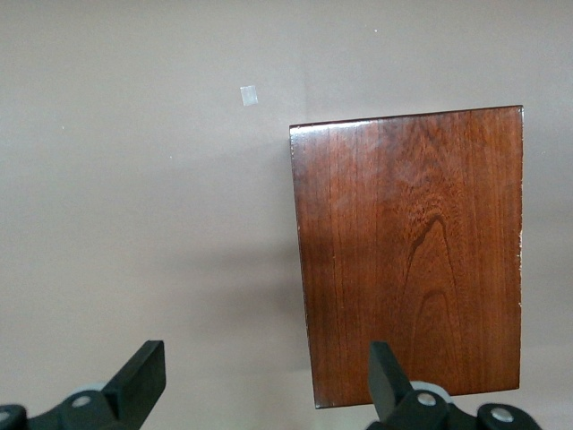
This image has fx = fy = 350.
The TCP must translate sideways to align with the block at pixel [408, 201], by 14.3 centimeters to the right.
The gripper's remaining advance to be level with the block is 22.9 centimeters.
In the eye-in-hand camera, the up/down gap between the gripper's aim and the block is 6.2 centimeters up.
